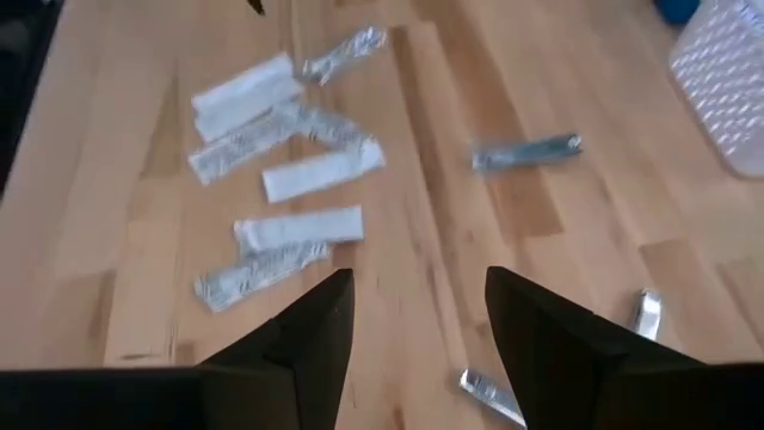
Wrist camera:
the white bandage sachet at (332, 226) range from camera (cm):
27.2
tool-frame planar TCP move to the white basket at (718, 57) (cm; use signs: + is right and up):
[+22.5, +6.4]
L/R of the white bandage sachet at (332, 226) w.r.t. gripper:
left
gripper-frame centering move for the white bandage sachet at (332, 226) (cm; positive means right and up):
[-5.0, -4.7]
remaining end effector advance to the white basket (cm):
20.3
